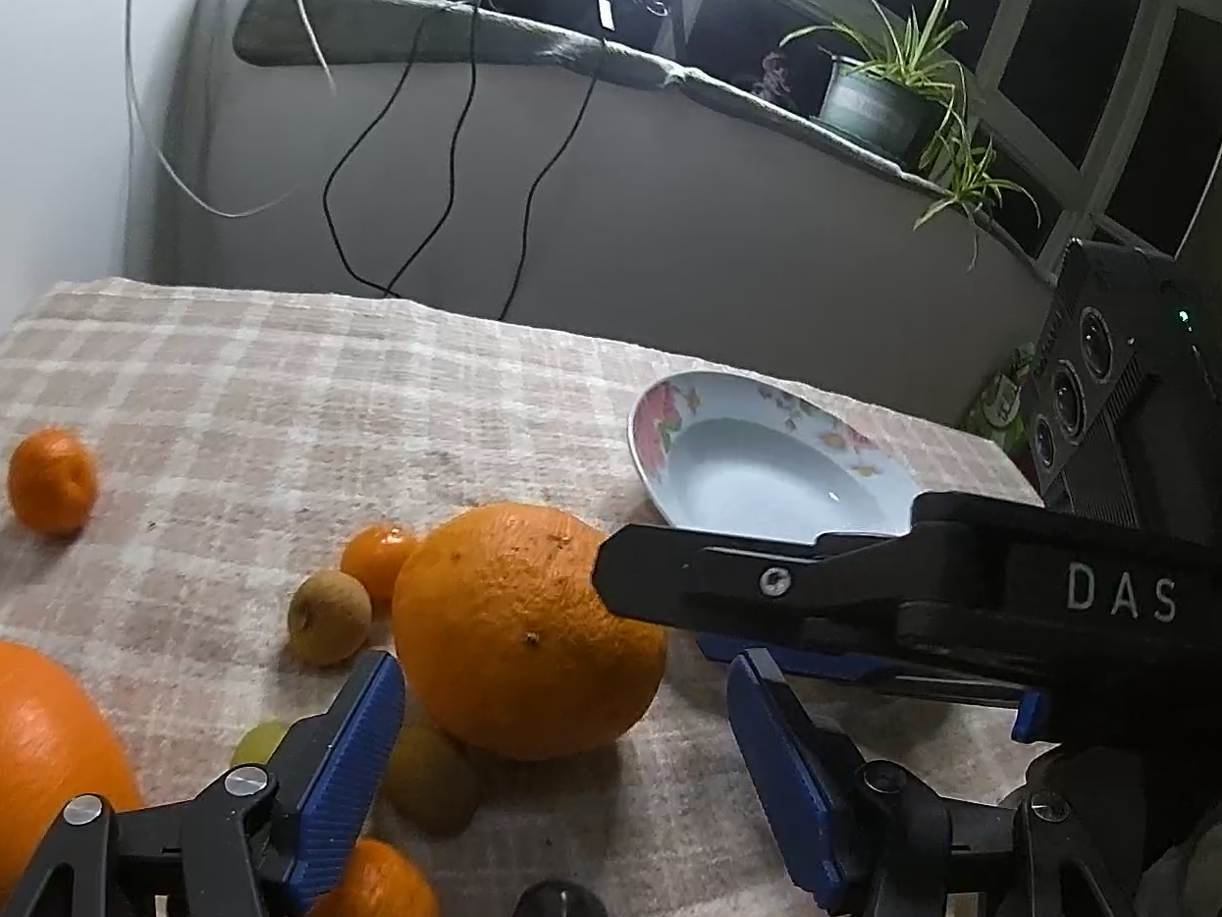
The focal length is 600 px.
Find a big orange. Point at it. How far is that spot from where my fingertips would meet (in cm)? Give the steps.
Where the fingertips would meet: at (568, 659), depth: about 13.1 cm
Big orange: at (511, 649), depth: about 13.2 cm
Forward = object depth - fingertip depth = 13.2 - 13.1 = 0.1 cm
Right of the fingertips: about -1.3 cm
Down from the fingertips: about -0.2 cm
Distance = sqrt(forward^2 + right^2 + down^2) = sqrt(0.1^2 + (-1.3)^2 + (-0.2)^2) = 1.3 cm
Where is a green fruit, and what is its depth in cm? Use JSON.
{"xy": [430, 782], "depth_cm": 13.6}
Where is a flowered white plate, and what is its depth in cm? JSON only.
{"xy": [729, 455], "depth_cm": 29.8}
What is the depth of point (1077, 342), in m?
0.110
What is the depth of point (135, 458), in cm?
19.7
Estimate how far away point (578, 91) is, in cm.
47.5
